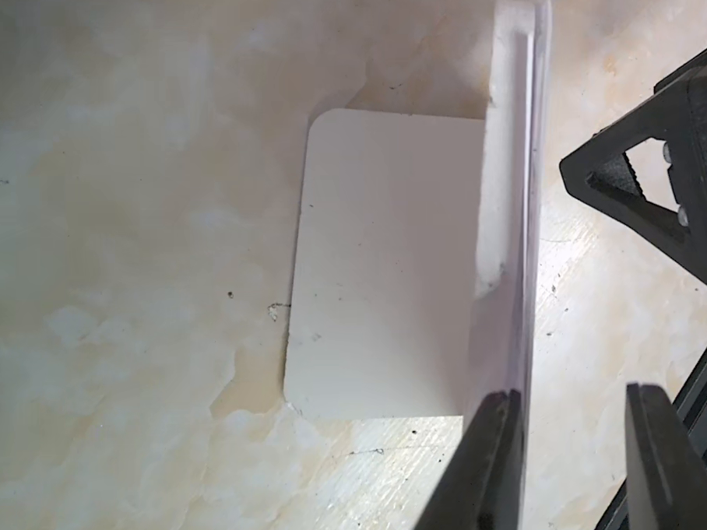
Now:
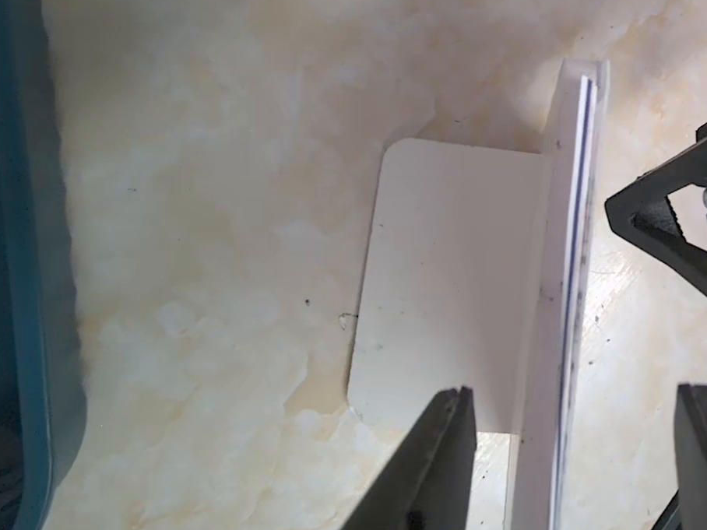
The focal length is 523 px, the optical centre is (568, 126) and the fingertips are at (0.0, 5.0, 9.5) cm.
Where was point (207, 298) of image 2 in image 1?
[109, 299]
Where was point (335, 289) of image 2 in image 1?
[262, 278]
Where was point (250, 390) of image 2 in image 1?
[169, 395]
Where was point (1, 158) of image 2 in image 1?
out of view
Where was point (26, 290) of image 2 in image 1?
out of view
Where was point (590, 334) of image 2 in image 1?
[547, 305]
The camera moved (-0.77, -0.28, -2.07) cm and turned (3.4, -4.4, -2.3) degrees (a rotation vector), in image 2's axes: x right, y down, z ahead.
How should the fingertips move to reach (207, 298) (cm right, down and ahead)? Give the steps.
Same point in image 1: (109, 299)
Lens distortion: small
Corrected for the turn = (109, 299) rotated by (-3.4, 4.4, 2.3) degrees = (161, 305)
Parallax in x = 161 - 207 = -46 px
Pixels from centre = 161 - 568 = -407 px
Depth = (focal length · move right - pixels from centre · move ahead) / parallax = (523 · (-0.77) - (-407) · (-2.07)) / (-46) = (-402.71 - 842.49) / (-46) = -1245.2 / (-46) = 27.1 cm
Right of the camera ≈ -18.8 cm
Down from the camera ≈ 8.3 cm
Offset = (right, down, depth) - fingertips = (-18.8, 8.3, 27.1) - (0.0, 5.0, 9.5) = (-18.8, 3.3, 17.6) cm
Between the fingers? no
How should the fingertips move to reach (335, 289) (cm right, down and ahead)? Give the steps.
Same point in image 1: (262, 278)
Lens distortion: small
Corrected for the turn = (262, 278) rotated by (-3.4, 4.4, 2.3) degrees = (303, 294)
Parallax in x = 303 - 335 = -32 px
Pixels from centre = 303 - 568 = -265 px
Depth = (focal length · move right - pixels from centre · move ahead) / parallax = (523 · (-0.77) - (-265) · (-2.07)) / (-32) = (-402.71 - 548.55) / (-32) = -951.26 / (-32) = 29.7 cm
Right of the camera ≈ -13.3 cm
Down from the camera ≈ 8.7 cm
Offset = (right, down, depth) - fingertips = (-13.3, 8.7, 29.7) - (0.0, 5.0, 9.5) = (-13.3, 3.7, 20.2) cm
Between the fingers? no
